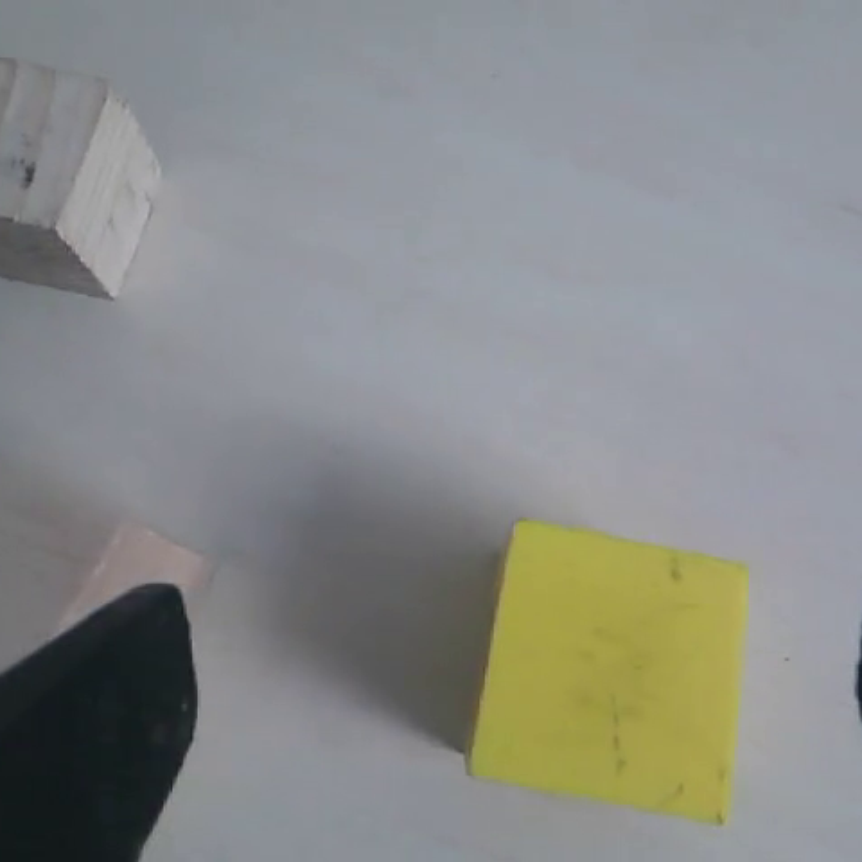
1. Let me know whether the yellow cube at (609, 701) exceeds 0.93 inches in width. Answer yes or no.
yes
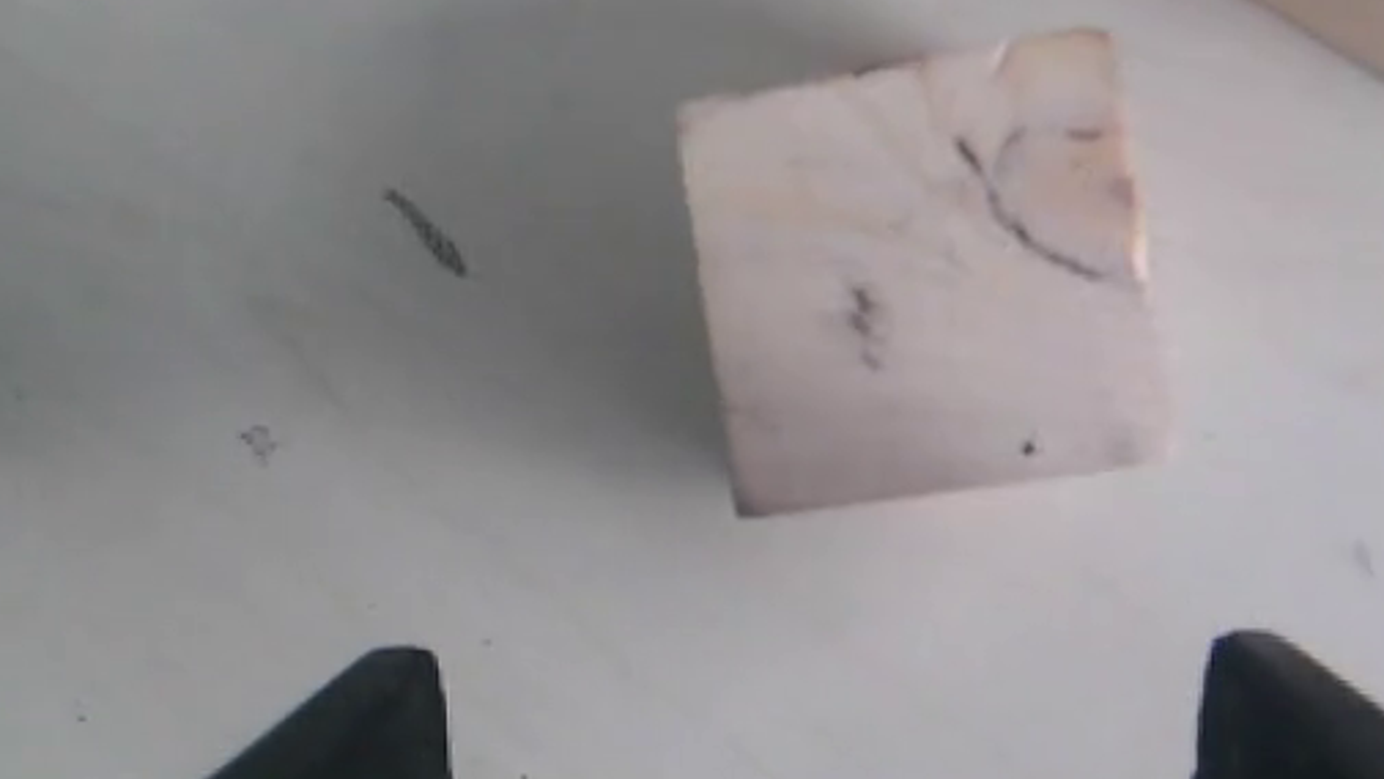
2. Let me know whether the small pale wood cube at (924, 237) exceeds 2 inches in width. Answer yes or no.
no
